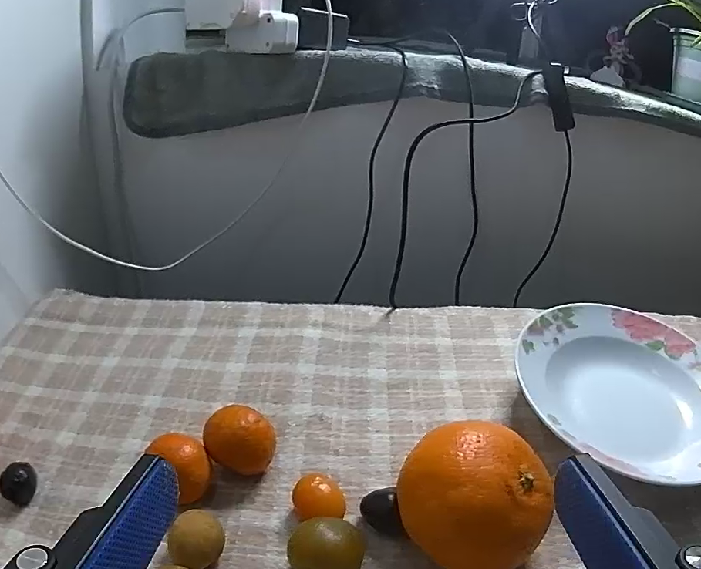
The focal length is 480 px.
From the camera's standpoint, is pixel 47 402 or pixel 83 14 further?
pixel 83 14

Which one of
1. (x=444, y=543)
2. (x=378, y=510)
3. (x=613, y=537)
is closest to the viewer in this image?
(x=613, y=537)

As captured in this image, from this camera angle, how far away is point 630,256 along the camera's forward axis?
0.51m

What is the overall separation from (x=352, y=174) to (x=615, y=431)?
34.1 centimetres

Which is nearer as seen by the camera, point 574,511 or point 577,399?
point 574,511

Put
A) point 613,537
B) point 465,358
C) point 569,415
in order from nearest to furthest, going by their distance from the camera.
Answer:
point 613,537, point 569,415, point 465,358

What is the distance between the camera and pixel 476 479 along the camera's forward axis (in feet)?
0.56

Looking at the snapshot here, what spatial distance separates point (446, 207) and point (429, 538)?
0.37 m

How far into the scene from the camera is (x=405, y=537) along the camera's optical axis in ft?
0.67

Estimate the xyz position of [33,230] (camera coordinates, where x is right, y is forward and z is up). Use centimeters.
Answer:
(-29.4, 36.9, 5.6)

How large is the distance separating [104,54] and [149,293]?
0.29m

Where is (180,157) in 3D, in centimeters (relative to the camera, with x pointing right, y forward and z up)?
(-17.8, 46.7, 13.6)

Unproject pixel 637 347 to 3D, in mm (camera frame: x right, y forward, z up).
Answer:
(220, 314, -44)

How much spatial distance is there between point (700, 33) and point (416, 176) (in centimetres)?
44.0

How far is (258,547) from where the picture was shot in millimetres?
198

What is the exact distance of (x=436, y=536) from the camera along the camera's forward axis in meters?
0.17

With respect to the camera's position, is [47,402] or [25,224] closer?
[47,402]

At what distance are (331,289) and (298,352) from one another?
213mm

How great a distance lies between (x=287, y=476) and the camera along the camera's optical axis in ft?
0.78

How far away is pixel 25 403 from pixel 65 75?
1.060 feet

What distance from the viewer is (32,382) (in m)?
0.28

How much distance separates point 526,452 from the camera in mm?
188

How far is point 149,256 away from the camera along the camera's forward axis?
0.52 metres
